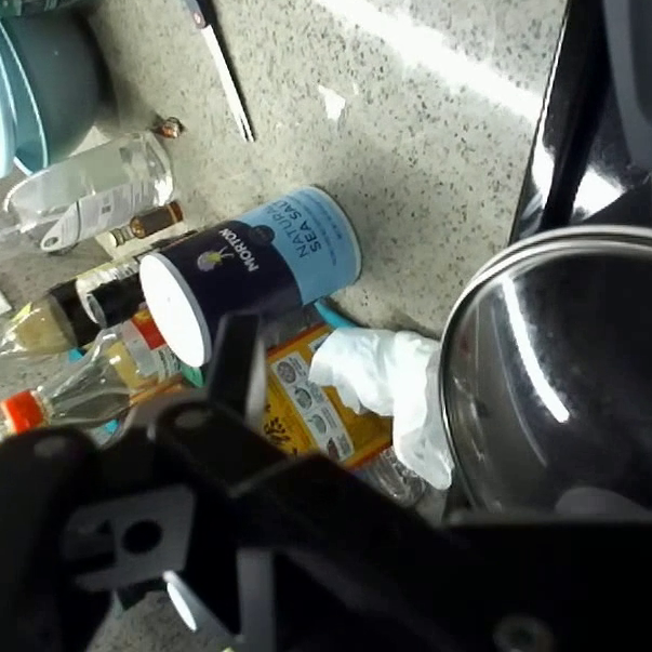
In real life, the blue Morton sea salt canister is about 15.3 cm long.
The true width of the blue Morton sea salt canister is 7.5 cm.
